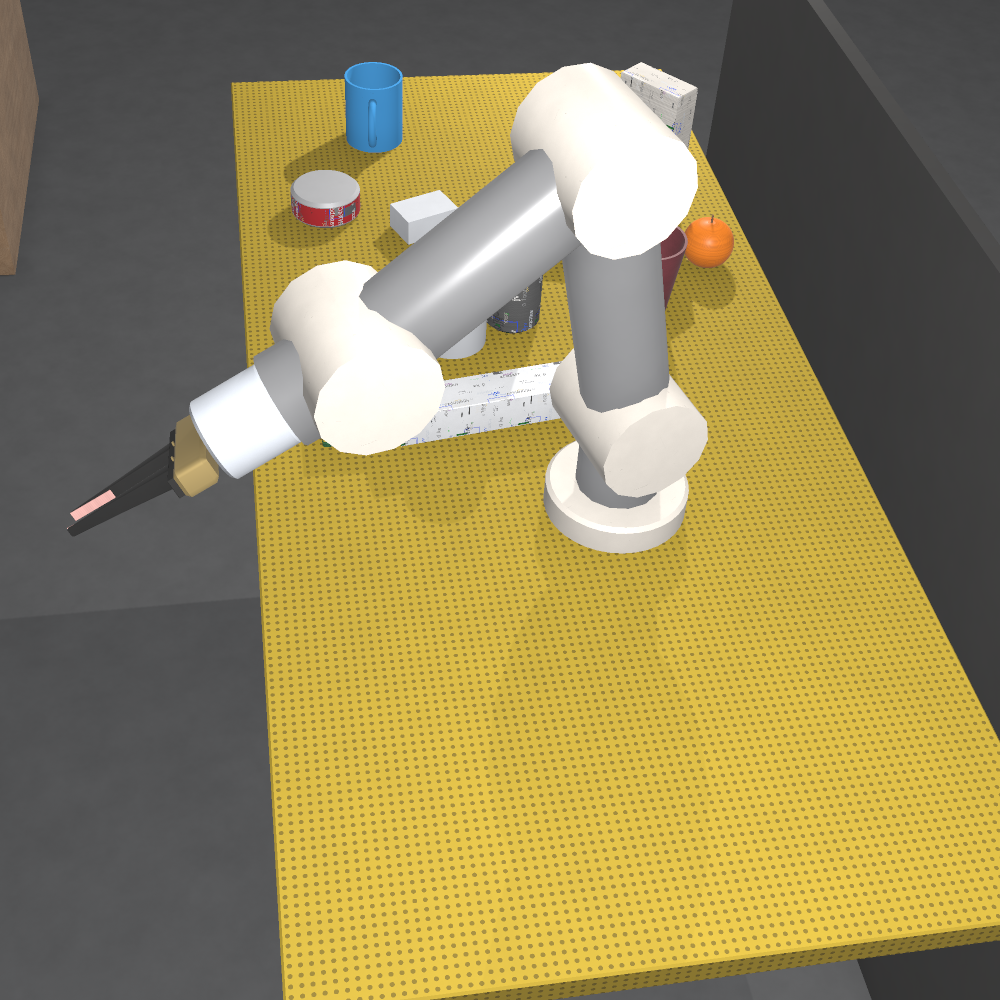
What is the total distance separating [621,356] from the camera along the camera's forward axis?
1.214 m

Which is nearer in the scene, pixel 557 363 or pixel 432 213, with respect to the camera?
pixel 557 363

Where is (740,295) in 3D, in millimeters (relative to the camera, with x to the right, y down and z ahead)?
(285, -243, 1675)

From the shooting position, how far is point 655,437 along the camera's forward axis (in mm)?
1272

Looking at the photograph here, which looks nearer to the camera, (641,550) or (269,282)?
(641,550)

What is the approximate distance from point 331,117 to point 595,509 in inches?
33.19

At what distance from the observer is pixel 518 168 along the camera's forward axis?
42.89 inches

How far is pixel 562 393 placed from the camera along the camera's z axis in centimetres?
132.4

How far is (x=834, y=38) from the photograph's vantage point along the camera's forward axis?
5.537ft

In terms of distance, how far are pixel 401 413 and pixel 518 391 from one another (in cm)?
36.7

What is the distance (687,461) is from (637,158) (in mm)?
351

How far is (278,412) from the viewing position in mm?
1101

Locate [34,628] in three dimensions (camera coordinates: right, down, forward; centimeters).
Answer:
(-71.5, 19.7, 216.9)

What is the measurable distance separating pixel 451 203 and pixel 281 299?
64.0 centimetres

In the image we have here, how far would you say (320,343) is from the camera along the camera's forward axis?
3.539 ft

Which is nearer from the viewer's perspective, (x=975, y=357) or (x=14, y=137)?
(x=975, y=357)

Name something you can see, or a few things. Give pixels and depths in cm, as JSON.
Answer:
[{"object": "can", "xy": [325, 198], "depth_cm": 171.5}, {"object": "block", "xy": [419, 214], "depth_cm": 170.7}]

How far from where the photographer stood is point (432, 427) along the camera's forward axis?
4.751 ft
